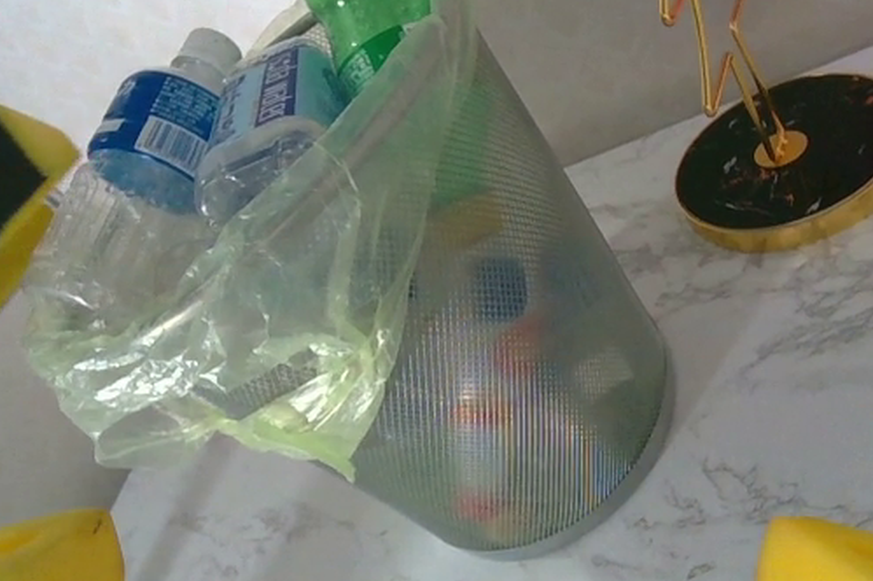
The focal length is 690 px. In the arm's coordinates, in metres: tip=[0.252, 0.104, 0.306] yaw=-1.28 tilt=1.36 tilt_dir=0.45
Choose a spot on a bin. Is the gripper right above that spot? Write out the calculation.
Bin: at (523, 333)
Going straight down, the gripper lands: below the image
Offset right in the image ≈ -0.046 m
Offset up in the image ≈ 0.181 m
Image right, in the arm's axes = (cos(yaw), sin(yaw)) = (cos(-1.28), sin(-1.28)) = (0.287, -0.958)
Image up, in the arm's axes = (-sin(yaw), cos(yaw)) = (0.958, 0.287)
Move = offset right × image right + offset up × image up = -0.046 × (0.287, -0.958) + 0.181 × (0.958, 0.287) = (0.160, 0.096) m
New position = tip + move = (0.252, 0.104) + (0.160, 0.096) = (0.412, 0.200) m
Length of the move = √(0.160² + 0.096²) = 0.187 m
Lined up (within 0.02 m)? 0.187 ≥ 0.02, so no
